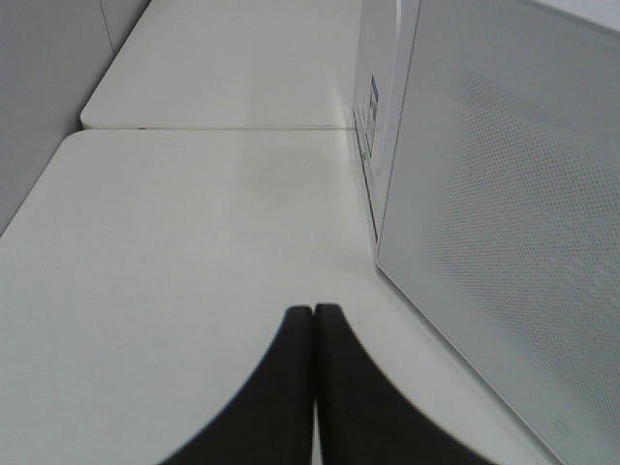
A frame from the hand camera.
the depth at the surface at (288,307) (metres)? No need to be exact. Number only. 0.38
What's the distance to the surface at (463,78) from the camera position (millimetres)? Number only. 258
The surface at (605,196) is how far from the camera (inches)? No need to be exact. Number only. 8
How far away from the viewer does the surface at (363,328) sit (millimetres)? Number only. 366
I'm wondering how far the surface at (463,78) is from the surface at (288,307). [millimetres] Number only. 215
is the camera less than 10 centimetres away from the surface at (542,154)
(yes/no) no
